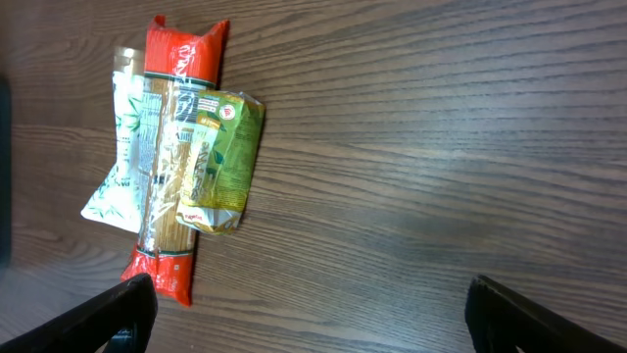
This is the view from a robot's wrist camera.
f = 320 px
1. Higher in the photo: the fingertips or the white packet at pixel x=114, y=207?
the white packet at pixel x=114, y=207
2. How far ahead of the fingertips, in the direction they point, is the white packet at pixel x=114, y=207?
~251 mm
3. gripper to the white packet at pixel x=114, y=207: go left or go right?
left
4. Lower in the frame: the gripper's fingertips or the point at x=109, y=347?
the point at x=109, y=347
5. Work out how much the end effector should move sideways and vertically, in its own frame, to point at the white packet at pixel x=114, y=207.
235 mm to the left and 119 mm down
